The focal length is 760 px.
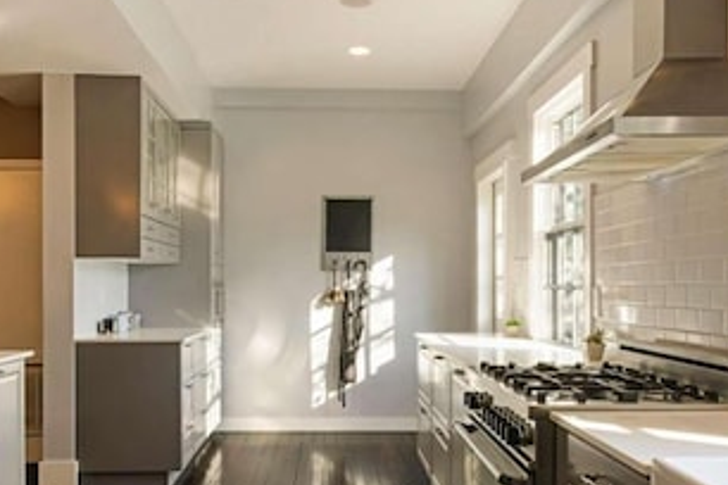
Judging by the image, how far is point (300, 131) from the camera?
21.4 feet

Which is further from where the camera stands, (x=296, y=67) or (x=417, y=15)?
(x=296, y=67)

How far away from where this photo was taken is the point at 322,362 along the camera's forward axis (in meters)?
6.36

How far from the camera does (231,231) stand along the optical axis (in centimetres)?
642

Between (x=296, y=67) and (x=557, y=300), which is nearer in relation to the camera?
(x=557, y=300)

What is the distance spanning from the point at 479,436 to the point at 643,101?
125cm

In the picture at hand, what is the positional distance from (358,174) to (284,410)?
2.10 metres

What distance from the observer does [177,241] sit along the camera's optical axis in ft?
18.2

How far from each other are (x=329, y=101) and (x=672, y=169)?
4091 millimetres

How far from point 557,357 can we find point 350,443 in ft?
9.07

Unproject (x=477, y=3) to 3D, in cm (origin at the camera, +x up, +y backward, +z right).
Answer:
(139, -456, 65)

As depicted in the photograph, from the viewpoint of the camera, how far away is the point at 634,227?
10.2 ft

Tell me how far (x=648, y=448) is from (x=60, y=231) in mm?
3873

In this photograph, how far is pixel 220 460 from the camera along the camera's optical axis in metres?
5.31

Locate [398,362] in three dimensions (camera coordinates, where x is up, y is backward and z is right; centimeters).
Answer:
(-103, -642, 28)

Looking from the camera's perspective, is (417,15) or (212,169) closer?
(417,15)

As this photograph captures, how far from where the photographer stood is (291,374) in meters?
6.36

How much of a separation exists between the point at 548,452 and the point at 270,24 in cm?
367

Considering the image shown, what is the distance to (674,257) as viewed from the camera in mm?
2718

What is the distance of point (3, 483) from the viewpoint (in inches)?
124

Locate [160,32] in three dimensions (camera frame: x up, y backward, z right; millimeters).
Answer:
(1210, -4441, -1184)
